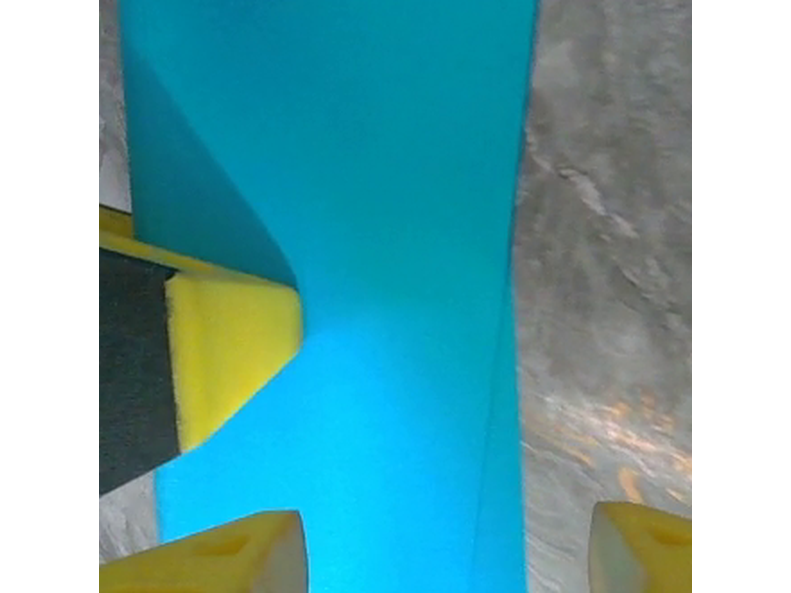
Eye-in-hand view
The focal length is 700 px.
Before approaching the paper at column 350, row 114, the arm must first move 0.8 inches to the left and 1.6 inches up.
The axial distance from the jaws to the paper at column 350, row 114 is 3.0 inches.
